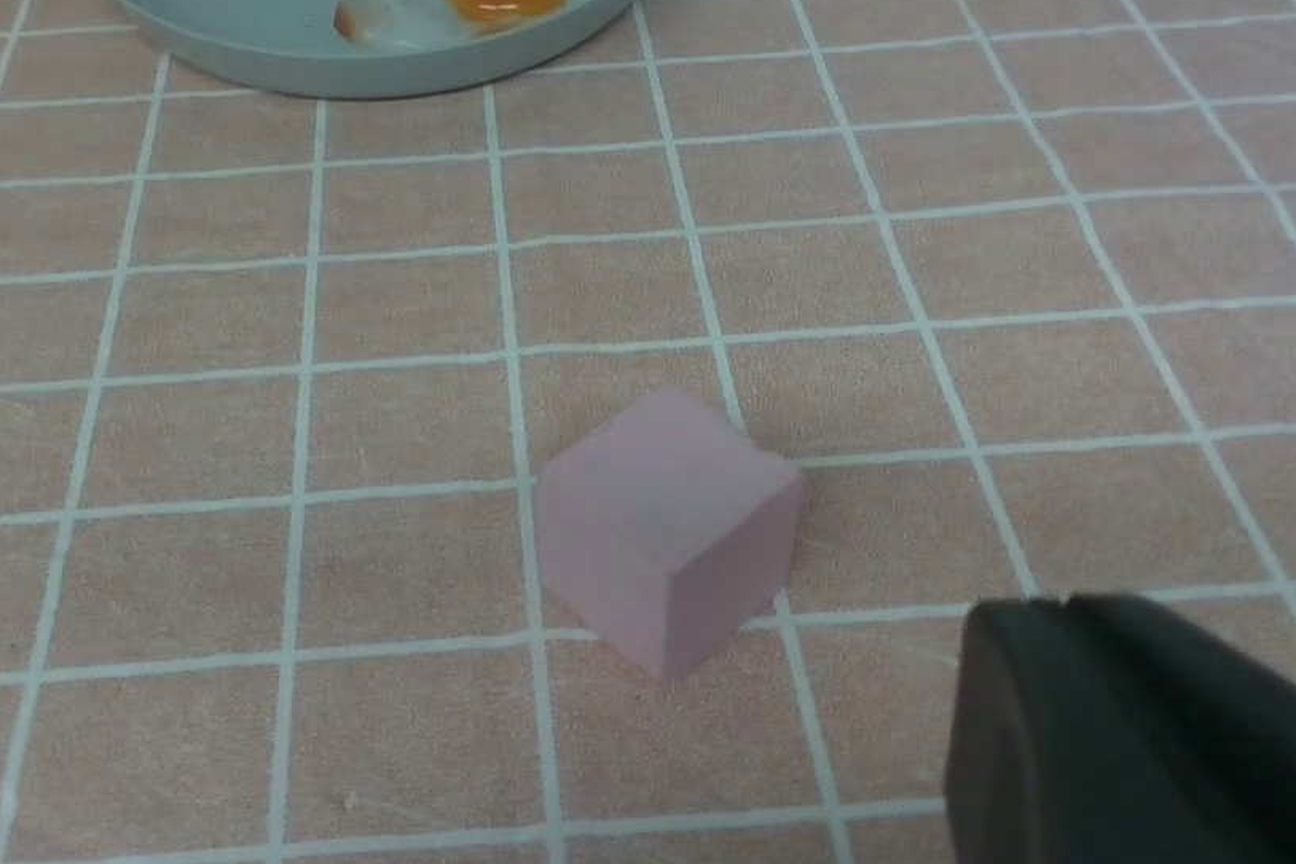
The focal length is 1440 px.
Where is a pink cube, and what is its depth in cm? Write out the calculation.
Position in the image: (667, 502)
Endpoints: (578, 442), (760, 609)
Span in the image = √((760 − 578)² + (609 − 442)²) = 247 px
True span ≈ 4.7 cm
Distance from the camera = focal length × true span / span in the image = 1440 × 4.7 / 247 = 27.4 cm
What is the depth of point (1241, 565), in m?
0.282
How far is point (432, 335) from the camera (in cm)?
34.0
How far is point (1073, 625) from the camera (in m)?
0.102
